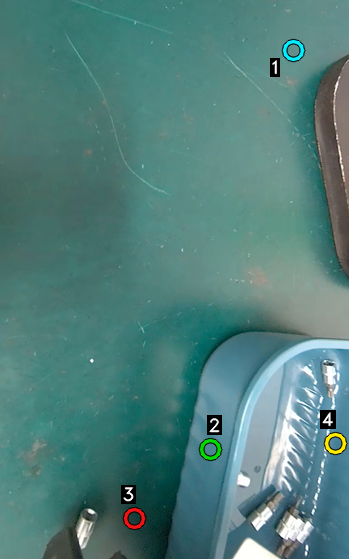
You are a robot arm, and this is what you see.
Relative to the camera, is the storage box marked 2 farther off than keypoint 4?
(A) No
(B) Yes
(A)
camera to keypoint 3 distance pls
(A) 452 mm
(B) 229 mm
(B)
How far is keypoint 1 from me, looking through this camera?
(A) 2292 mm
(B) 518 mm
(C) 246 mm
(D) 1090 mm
(C)
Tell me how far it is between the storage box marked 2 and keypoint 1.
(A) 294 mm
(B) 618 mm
(A)
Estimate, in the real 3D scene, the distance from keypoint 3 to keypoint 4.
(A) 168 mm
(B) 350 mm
(A)
